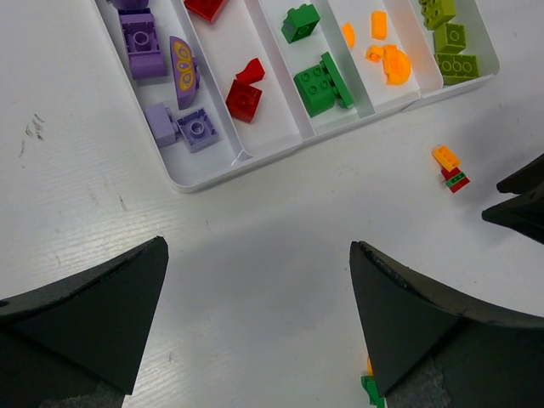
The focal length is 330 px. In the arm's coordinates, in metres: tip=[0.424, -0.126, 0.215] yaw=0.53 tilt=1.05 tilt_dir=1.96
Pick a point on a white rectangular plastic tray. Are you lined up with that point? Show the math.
White rectangular plastic tray: at (246, 31)
Spot straight below the gripper: (217, 251)
Error right in the image ≈ 0.022 m
Error up in the image ≈ 0.248 m
Image right, in the arm's axes = (cos(yaw), sin(yaw)) = (cos(0.53), sin(0.53)) = (0.863, 0.506)
Image up, in the arm's axes = (-sin(yaw), cos(yaw)) = (-0.506, 0.863)
Move = error right · image right + error up · image up = 0.022 · (0.863, 0.506) + 0.248 · (-0.506, 0.863) = (-0.107, 0.225) m
Target = tip + move = (0.424, -0.126) + (-0.107, 0.225) = (0.317, 0.099) m
Distance to move = √((-0.107)² + 0.225²) = 0.249 m
Lined up (within 0.02 m)? 0.249 ≥ 0.02, so no
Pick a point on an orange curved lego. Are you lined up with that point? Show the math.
Orange curved lego: at (397, 65)
Spot straight below the gripper: (217, 251)
Error right in the image ≈ 0.212 m
Error up in the image ≈ 0.234 m
Image right, in the arm's axes = (cos(yaw), sin(yaw)) = (cos(0.53), sin(0.53)) = (0.863, 0.506)
Image up, in the arm's axes = (-sin(yaw), cos(yaw)) = (-0.506, 0.863)
Move = error right · image right + error up · image up = 0.212 · (0.863, 0.506) + 0.234 · (-0.506, 0.863) = (0.065, 0.309) m
Target = tip + move = (0.424, -0.126) + (0.065, 0.309) = (0.489, 0.183) m
Distance to move = √(0.065² + 0.309²) = 0.316 m
Lined up (within 0.02 m)? 0.316 ≥ 0.02, so no
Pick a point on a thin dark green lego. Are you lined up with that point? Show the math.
Thin dark green lego: at (303, 19)
Spot straight below the gripper: (217, 251)
Error right in the image ≈ 0.078 m
Error up in the image ≈ 0.252 m
Image right, in the arm's axes = (cos(yaw), sin(yaw)) = (cos(0.53), sin(0.53)) = (0.863, 0.506)
Image up, in the arm's axes = (-sin(yaw), cos(yaw)) = (-0.506, 0.863)
Move = error right · image right + error up · image up = 0.078 · (0.863, 0.506) + 0.252 · (-0.506, 0.863) = (-0.060, 0.257) m
Target = tip + move = (0.424, -0.126) + (-0.060, 0.257) = (0.364, 0.131) m
Distance to move = √((-0.060)² + 0.257²) = 0.264 m
Lined up (within 0.02 m)? 0.264 ≥ 0.02, so no
